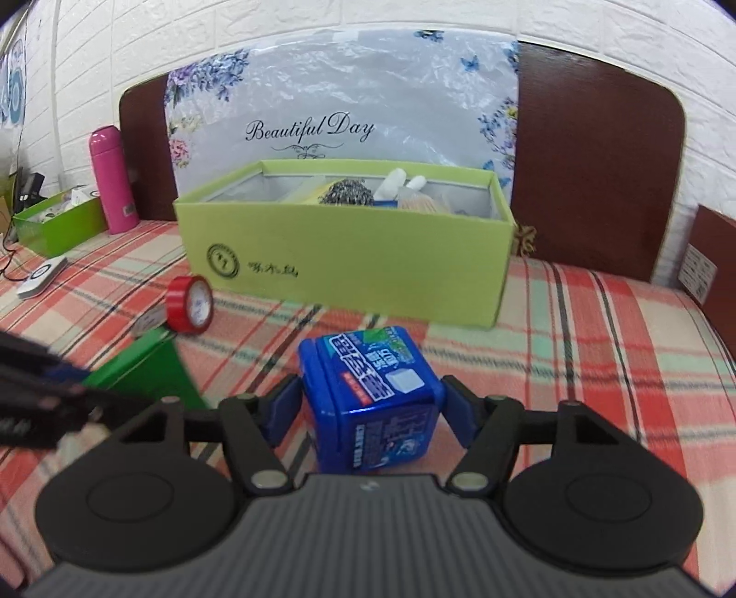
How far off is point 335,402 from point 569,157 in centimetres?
34.2

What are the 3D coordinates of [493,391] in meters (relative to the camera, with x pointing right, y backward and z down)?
(0.080, -0.205, 0.061)

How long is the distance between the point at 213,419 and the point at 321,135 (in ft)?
1.188

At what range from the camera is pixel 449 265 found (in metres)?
0.229

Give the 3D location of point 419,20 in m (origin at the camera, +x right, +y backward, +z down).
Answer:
(0.057, -0.286, -0.308)

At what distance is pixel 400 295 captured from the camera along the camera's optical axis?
0.834 feet

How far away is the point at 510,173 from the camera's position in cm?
32.6

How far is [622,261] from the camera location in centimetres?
32.3

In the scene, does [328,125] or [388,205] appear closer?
[388,205]

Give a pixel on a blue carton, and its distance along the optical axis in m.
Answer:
[372, 396], 0.116 m

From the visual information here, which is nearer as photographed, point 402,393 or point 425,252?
point 402,393

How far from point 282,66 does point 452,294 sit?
1.089 feet

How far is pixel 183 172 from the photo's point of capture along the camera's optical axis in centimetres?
44.9

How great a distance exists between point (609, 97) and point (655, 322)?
0.771ft

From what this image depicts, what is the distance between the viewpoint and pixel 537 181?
1.053 feet

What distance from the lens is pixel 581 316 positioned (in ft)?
0.847

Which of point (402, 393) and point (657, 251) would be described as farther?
point (657, 251)

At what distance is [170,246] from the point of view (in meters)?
0.400
